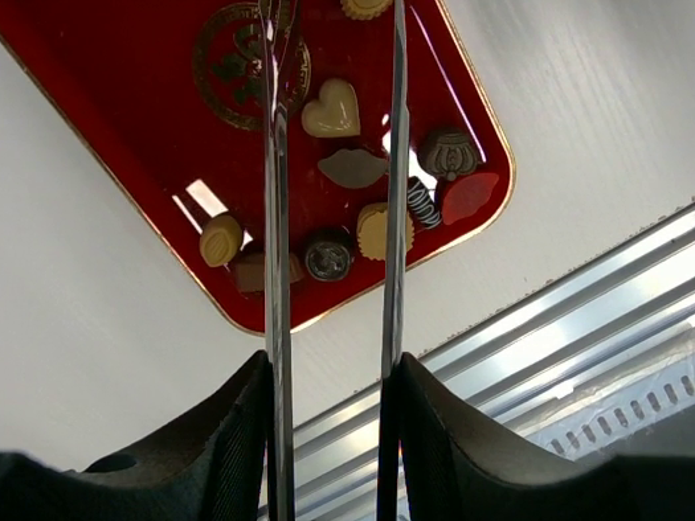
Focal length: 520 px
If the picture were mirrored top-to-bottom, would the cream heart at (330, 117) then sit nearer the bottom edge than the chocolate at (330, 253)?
yes
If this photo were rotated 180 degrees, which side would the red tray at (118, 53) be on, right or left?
right
